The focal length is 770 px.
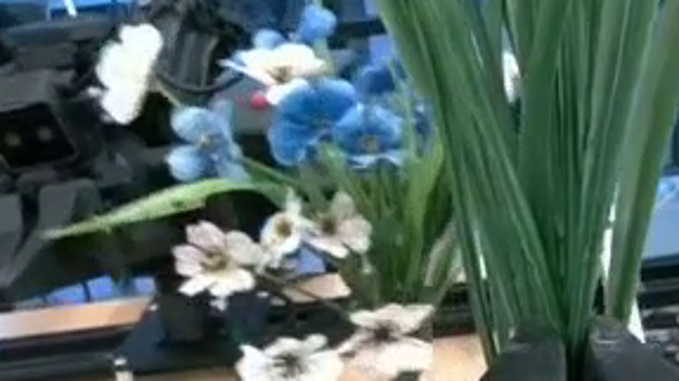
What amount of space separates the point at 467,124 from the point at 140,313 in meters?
0.738

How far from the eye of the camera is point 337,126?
0.954 ft

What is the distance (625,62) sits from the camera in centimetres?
10.3

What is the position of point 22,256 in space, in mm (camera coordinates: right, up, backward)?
(-162, -35, -432)

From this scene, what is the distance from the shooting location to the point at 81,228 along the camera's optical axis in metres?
0.450

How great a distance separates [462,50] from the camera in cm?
10.8

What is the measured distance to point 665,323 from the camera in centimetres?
69.0

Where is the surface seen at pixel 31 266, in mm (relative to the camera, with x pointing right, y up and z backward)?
(-155, -40, -426)

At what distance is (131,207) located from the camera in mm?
458

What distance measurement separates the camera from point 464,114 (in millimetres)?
110

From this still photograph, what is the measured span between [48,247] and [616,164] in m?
0.384

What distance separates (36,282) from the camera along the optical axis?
426 millimetres

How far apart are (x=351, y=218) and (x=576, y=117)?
0.653ft

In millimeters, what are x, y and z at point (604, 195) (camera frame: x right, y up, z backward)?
(38, -1, -105)

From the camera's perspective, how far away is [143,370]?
66.7 cm
